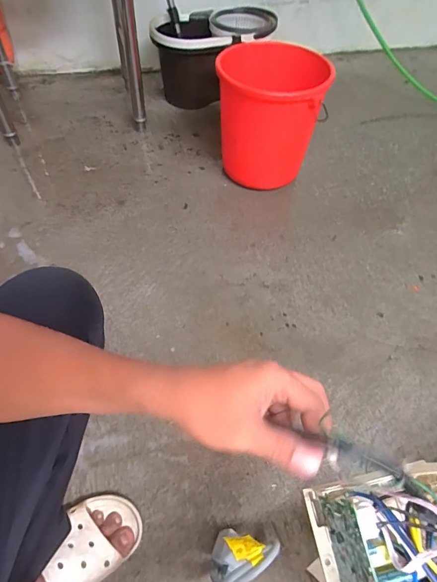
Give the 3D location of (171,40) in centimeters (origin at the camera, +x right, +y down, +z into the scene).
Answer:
(-17.3, -91.7, 132.1)

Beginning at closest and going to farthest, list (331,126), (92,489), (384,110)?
(92,489) < (331,126) < (384,110)

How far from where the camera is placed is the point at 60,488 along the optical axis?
0.49 m

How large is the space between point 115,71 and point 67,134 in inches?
22.39

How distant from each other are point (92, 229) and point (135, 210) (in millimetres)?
140

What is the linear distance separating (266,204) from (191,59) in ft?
2.34

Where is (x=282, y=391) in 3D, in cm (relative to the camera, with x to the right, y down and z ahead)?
(5.1, 8.0, 28.8)

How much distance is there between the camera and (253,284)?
885mm

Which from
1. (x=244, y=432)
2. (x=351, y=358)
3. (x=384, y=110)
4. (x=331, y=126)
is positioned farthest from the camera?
(x=384, y=110)

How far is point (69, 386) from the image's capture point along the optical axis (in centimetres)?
31.7

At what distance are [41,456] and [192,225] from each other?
2.415ft

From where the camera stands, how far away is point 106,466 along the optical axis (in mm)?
632

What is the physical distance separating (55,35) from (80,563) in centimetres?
177.2

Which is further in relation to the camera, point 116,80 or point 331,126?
point 116,80

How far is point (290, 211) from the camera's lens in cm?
107.7

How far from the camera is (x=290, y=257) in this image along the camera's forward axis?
951 mm

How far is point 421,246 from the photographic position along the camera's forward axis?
3.354 feet

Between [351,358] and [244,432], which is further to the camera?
[351,358]

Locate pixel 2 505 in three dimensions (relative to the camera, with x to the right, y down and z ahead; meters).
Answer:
(-0.200, 0.199, 0.334)

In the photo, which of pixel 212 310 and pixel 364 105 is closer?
pixel 212 310

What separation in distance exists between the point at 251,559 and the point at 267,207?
860 millimetres

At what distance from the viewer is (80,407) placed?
32.2cm

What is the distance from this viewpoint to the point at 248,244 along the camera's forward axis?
0.96 m
